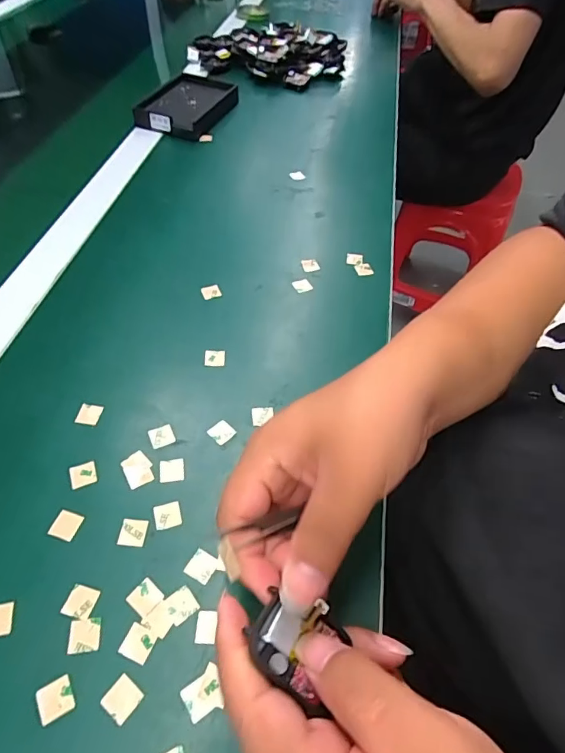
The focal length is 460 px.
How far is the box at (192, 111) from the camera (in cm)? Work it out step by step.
Edges: (134, 124), (237, 86)
Real span ~ 14.8 cm
Span in pixels = sqrt((237 - 134)**2 + (124 - 86)**2) = 110 px
Distance from the camera = focal length * real span / span in pixels = 460 * 14.8 / 110 = 61.9 cm
